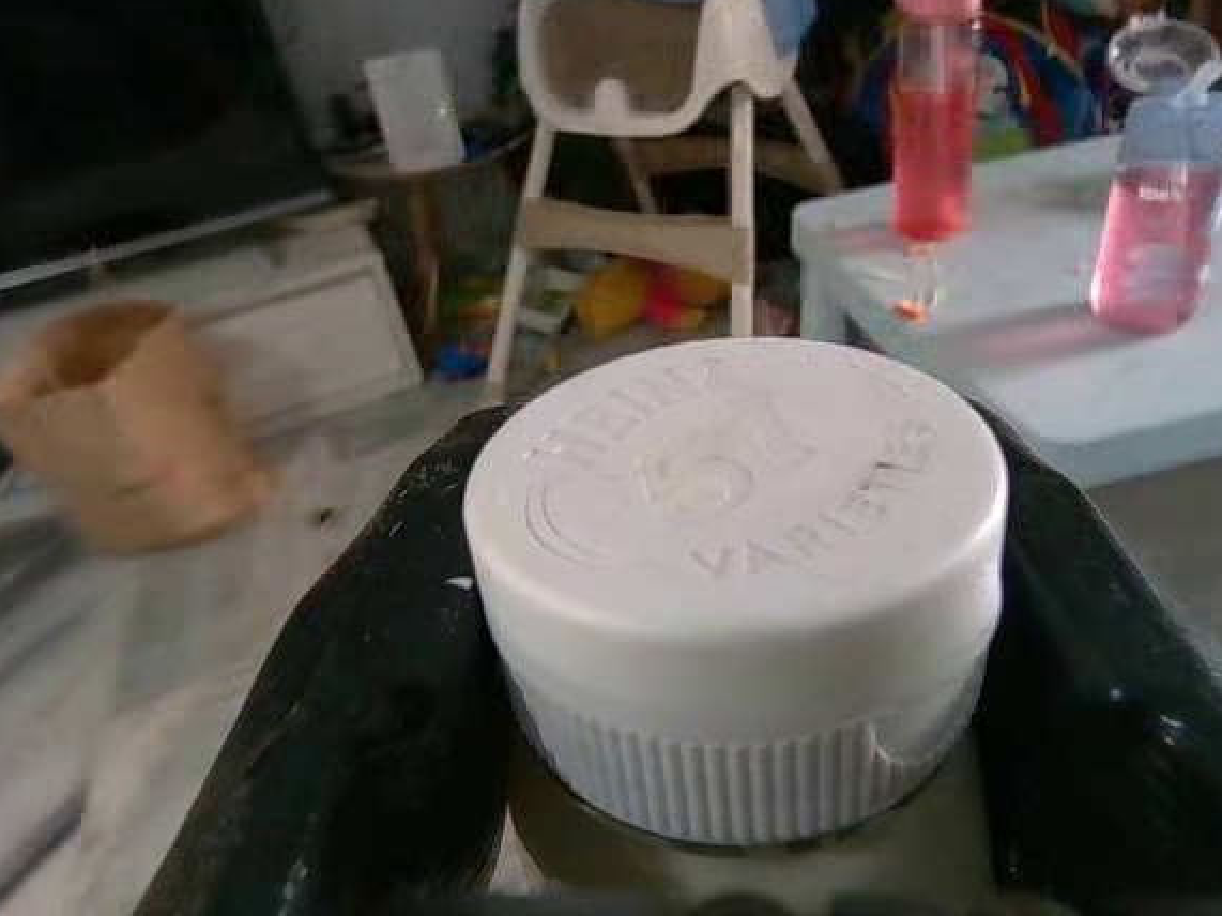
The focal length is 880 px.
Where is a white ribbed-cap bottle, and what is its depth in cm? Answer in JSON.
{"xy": [730, 531], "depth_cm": 6.0}
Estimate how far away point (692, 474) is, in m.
0.063
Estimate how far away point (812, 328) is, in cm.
100.9
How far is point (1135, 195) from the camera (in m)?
0.658
